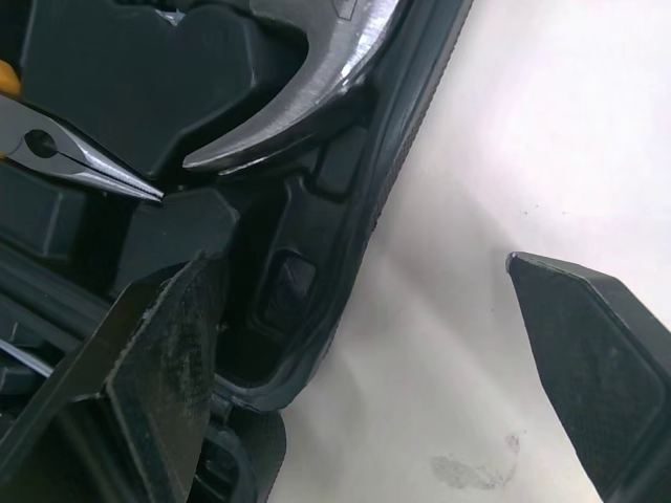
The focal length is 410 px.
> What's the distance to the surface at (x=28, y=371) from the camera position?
5.0 inches
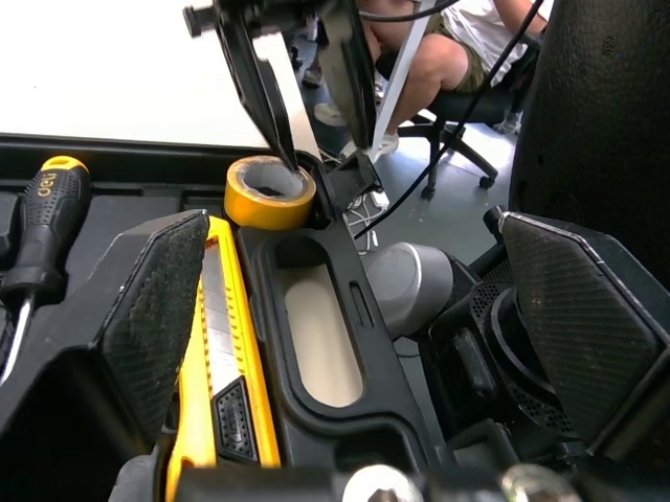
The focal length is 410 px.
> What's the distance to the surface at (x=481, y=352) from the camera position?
11.7 inches
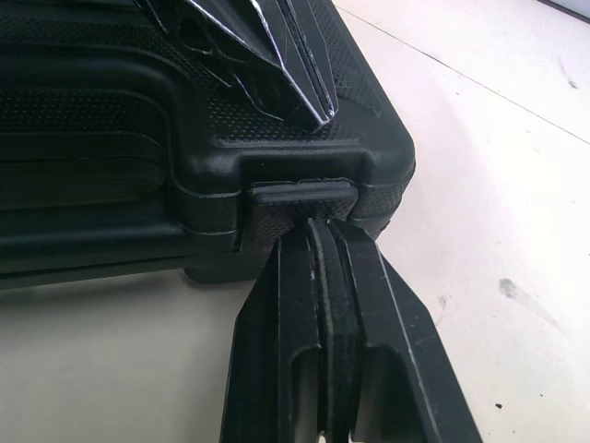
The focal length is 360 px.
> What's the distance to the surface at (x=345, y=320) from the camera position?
2.4 inches
